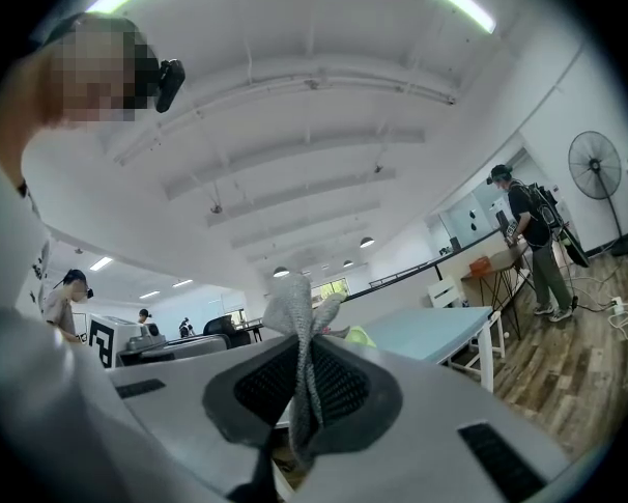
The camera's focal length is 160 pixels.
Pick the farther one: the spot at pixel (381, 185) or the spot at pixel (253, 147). spot at pixel (381, 185)
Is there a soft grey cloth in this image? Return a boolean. True
